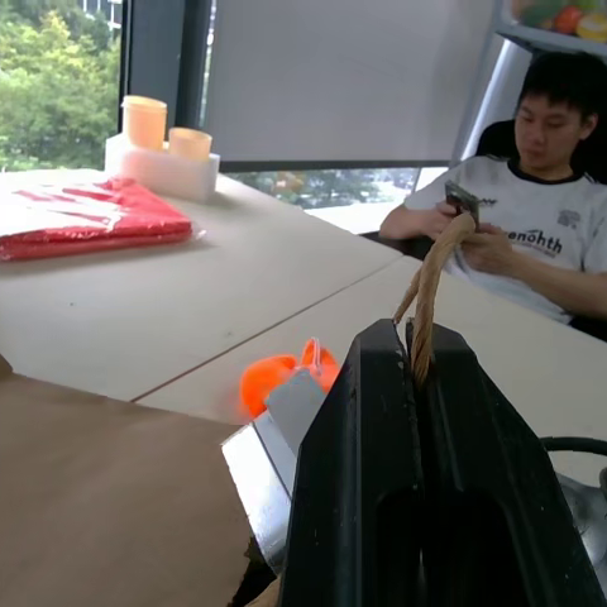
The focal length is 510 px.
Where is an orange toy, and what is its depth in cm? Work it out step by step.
Pixel: (267, 373)
Endpoints: (240, 398), (334, 359)
Size in pixels = sqrt((334 - 240)^2 + (398 - 359)^2) = 102 px
Real size ≈ 7.5 cm
Depth = focal length * real size / size in pixels = 510 * 7.5 / 102 = 37.5 cm
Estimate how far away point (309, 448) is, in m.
0.066
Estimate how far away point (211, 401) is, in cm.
35.9
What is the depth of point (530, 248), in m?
1.003
